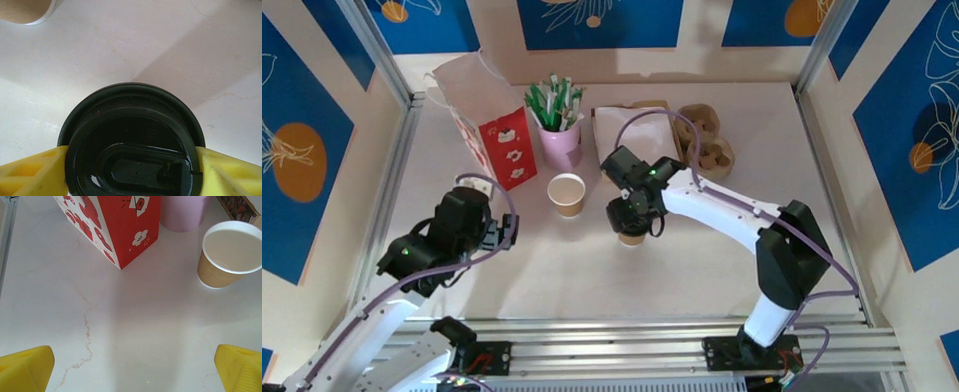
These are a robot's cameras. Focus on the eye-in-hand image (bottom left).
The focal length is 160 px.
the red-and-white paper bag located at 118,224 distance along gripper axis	18.1 cm
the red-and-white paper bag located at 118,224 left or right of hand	Left
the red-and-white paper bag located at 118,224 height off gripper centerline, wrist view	6.2 cm up
